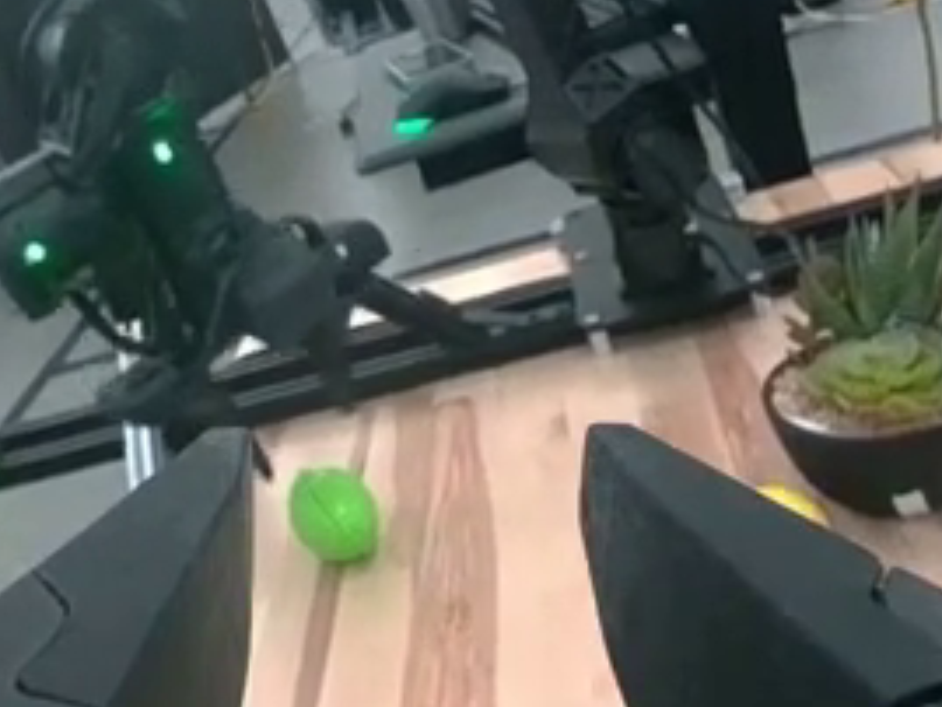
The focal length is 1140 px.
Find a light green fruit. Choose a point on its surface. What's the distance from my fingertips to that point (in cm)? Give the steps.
Where the fingertips would meet: at (422, 466), depth ≈ 10.9 cm
Light green fruit: at (334, 505), depth ≈ 64.2 cm
Ahead = object depth - fingertip depth = 64.2 - 10.9 = 53.3 cm
Right of the fingertips ≈ 0.2 cm
Down from the fingertips ≈ 11.3 cm
Total distance = sqrt(ahead^2 + right^2 + down^2) = sqrt(53.3^2 + 0.2^2 + 11.3^2) = 54.5 cm
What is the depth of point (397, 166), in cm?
113.9
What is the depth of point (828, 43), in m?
3.66
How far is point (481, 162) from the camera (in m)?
1.13
